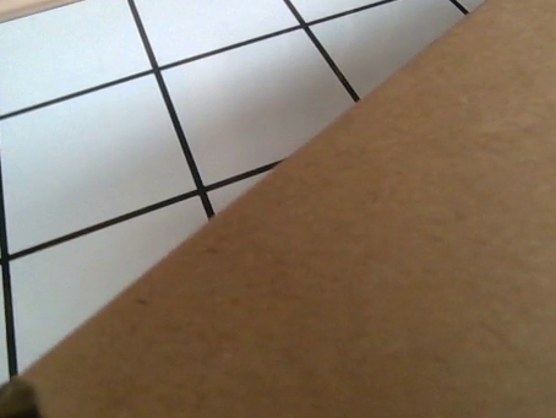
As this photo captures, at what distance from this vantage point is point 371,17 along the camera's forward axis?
1.032 ft

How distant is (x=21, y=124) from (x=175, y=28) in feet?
0.379

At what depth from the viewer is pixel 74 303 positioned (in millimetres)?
215

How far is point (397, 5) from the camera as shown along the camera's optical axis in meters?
0.321

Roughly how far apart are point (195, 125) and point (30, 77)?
0.120 m

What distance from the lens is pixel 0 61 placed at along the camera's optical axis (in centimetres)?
31.2

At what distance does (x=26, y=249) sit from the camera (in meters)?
0.232

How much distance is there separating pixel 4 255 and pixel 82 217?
40mm

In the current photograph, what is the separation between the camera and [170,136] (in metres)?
0.267

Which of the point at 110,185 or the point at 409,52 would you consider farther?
the point at 409,52

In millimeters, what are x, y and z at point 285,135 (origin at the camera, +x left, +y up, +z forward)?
(-4, 40, 263)

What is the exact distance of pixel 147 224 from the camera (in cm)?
23.6

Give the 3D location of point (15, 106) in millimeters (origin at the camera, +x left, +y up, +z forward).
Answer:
(159, 62, 288)

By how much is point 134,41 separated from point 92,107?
61 mm

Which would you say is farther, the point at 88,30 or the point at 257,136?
the point at 88,30

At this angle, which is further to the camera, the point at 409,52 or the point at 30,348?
the point at 409,52

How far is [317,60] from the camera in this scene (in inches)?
11.58

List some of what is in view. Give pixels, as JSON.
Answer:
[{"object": "cardboard", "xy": [435, 275]}]
